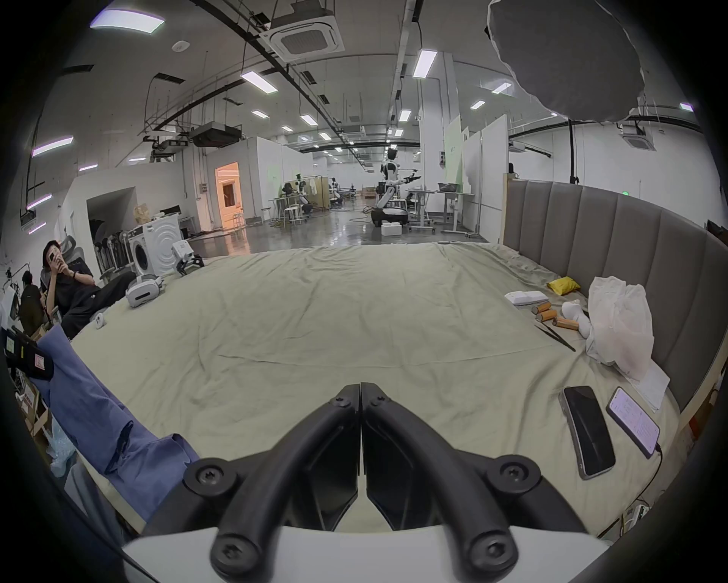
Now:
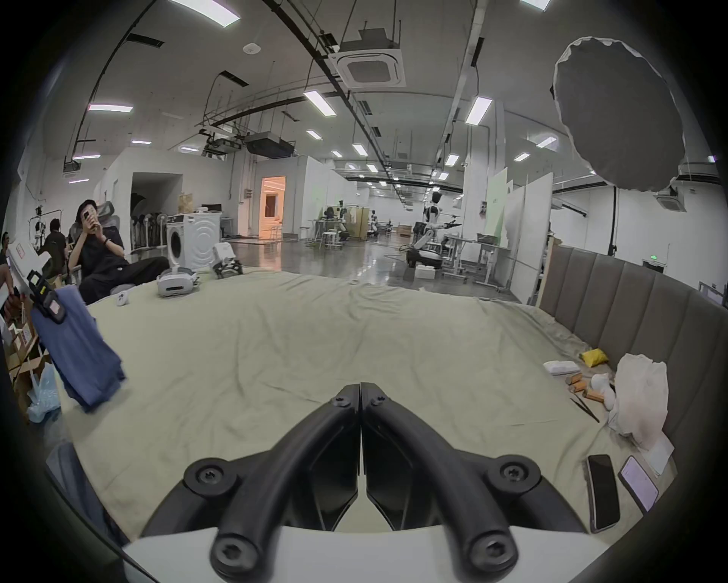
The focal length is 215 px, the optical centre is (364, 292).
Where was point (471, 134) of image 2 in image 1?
[421, 87]
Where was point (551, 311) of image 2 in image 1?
[515, 245]
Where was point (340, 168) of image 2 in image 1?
[293, 142]
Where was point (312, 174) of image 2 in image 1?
[264, 154]
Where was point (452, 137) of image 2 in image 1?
[402, 93]
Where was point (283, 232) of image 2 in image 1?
[246, 218]
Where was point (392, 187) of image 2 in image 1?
[349, 151]
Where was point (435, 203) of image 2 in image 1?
[391, 159]
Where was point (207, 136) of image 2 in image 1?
[151, 142]
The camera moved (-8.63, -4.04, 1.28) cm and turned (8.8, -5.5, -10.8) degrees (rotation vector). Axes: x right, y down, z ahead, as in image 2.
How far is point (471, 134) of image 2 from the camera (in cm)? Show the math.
Same point in image 1: (421, 87)
Lens distortion: too large to triangulate
Depth by eye ≈ 446.8 cm
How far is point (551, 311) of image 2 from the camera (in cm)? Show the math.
Same point in image 1: (515, 245)
Lens distortion: too large to triangulate
Depth by eye ≈ 77.7 cm
